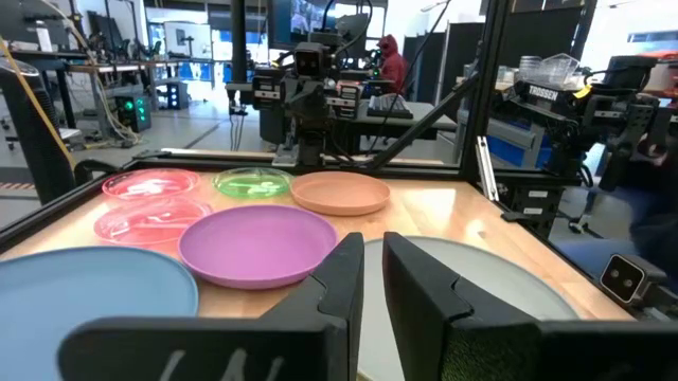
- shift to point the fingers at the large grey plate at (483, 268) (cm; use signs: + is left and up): [-16.7, -18.0]
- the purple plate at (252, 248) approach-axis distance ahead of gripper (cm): 30.1
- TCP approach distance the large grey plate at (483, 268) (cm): 27.7
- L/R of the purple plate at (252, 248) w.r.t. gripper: left
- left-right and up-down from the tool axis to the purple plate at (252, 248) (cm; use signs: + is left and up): [12.8, -16.4]
